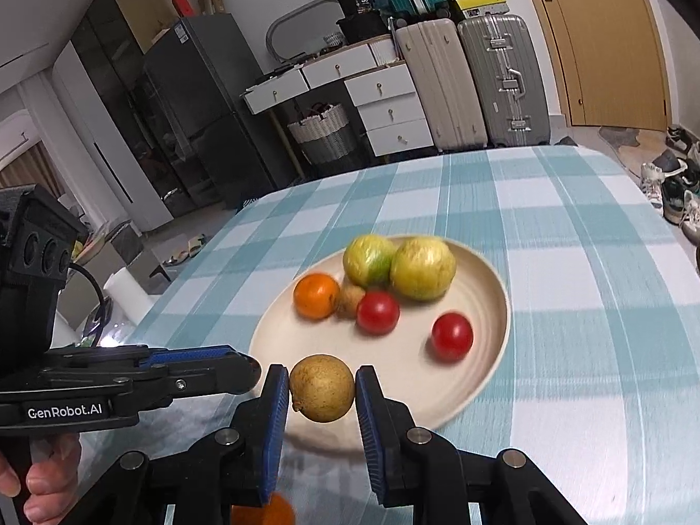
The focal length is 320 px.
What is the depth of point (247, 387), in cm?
16.5
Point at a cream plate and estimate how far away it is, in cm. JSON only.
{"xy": [433, 388], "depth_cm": 18.6}
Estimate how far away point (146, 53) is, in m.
1.45
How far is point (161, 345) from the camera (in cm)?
37.2
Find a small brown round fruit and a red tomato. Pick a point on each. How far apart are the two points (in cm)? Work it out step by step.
Small brown round fruit: at (321, 383), depth ~ 11.4 cm
Red tomato: at (451, 329), depth ~ 18.3 cm
Offset in the image plane ~ 8.0 cm
Depth offset = 18.3 - 11.4 = 6.9 cm
Straight-line distance = sqrt(offset in the image plane**2 + depth offset**2) = sqrt(8.0**2 + 6.9**2) = 10.6 cm
